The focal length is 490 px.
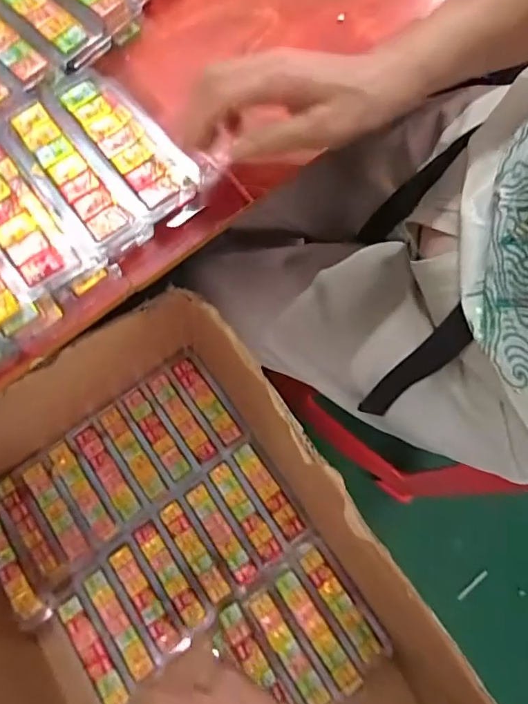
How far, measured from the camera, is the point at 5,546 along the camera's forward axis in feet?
1.959

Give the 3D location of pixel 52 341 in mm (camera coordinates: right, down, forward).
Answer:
(-151, -8, 335)

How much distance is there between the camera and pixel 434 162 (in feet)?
1.542

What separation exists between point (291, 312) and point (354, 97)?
24.3 cm

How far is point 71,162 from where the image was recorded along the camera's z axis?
0.320 m

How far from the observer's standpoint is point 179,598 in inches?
24.79

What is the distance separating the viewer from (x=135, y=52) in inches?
14.70

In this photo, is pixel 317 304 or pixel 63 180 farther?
pixel 317 304

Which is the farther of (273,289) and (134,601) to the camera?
(134,601)

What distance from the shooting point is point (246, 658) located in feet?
2.042

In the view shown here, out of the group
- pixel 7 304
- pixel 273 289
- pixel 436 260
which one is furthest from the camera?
pixel 273 289

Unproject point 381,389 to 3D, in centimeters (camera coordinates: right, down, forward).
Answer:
(10.1, 2.9, 47.5)

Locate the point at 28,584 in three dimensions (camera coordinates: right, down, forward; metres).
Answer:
(-0.284, 0.271, 0.603)

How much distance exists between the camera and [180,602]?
0.630 metres

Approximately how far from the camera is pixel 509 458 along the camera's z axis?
471 mm

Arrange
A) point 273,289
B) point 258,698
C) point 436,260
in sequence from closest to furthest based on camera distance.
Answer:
point 436,260 < point 258,698 < point 273,289

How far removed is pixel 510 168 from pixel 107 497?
55.7 cm

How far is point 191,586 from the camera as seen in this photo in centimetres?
63.4

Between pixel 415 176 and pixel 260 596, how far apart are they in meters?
0.504

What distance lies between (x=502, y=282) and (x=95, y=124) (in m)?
0.301

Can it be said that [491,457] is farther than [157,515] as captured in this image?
No

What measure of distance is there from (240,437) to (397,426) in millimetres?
218

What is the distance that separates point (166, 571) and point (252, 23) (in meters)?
0.607
